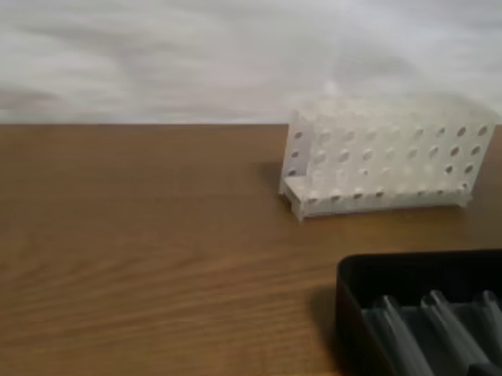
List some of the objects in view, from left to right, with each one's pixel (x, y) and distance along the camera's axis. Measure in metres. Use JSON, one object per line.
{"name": "white test tube rack", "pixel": [343, 154], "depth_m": 0.464}
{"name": "clear plastic tube", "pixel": [449, 328], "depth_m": 0.350}

